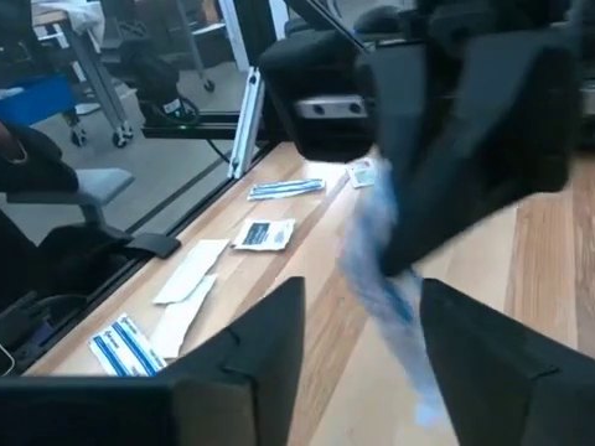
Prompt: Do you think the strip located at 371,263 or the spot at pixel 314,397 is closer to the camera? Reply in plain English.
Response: Comparing the strip located at 371,263 with the spot at pixel 314,397, the nearer to the camera is the strip located at 371,263.

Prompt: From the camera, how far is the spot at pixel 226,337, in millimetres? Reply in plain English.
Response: The distance between the lens and the spot at pixel 226,337 is 72 millimetres.

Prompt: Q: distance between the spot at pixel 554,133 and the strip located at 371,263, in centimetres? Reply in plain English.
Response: distance from the spot at pixel 554,133 to the strip located at 371,263 is roughly 7.5 centimetres

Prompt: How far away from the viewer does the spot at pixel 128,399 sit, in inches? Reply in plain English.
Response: The camera is separated from the spot at pixel 128,399 by 1.4 inches.

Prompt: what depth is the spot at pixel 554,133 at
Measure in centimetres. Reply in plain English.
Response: The spot at pixel 554,133 has a depth from the camera of 12.4 centimetres.

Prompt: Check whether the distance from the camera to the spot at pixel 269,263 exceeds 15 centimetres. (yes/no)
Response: yes

